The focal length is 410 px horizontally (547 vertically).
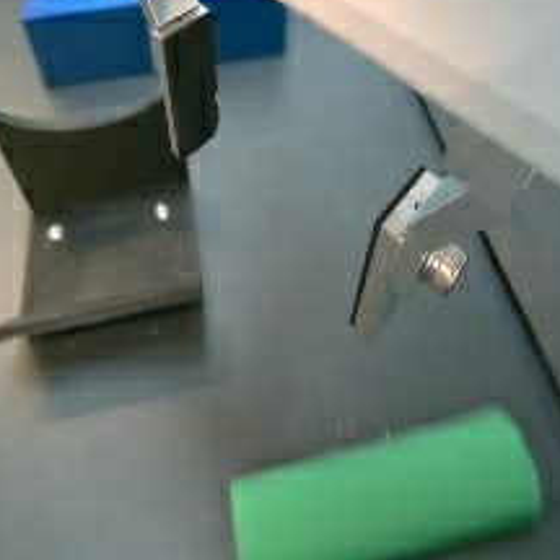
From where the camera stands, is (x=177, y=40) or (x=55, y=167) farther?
(x=55, y=167)

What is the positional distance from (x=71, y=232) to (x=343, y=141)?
0.732 feet

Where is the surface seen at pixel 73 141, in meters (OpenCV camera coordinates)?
(-0.139, -0.070, 0.265)

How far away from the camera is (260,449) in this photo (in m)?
0.232

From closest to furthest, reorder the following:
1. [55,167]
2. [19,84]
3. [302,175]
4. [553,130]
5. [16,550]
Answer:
[553,130] < [16,550] < [55,167] < [302,175] < [19,84]

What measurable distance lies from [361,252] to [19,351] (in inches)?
9.34

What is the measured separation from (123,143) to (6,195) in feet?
0.374

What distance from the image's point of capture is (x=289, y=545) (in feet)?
0.604

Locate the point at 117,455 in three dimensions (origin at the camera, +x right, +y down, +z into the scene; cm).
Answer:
(-9.3, 7.6, 22.5)

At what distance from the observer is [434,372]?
0.848 ft

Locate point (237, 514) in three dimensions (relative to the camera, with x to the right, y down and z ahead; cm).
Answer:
(-2.0, 8.4, 18.9)

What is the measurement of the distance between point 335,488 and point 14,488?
0.177m

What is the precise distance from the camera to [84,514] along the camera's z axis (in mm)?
210

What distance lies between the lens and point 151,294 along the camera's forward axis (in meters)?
0.230

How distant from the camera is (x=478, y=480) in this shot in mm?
201

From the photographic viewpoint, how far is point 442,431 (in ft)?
0.709

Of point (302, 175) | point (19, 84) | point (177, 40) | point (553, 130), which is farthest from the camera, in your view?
point (19, 84)

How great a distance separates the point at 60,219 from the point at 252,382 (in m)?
0.171

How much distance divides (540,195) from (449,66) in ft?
0.848

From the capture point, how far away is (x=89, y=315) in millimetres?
223

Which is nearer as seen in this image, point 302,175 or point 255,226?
point 255,226

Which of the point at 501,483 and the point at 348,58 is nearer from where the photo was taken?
the point at 501,483

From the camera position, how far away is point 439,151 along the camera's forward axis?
0.347m
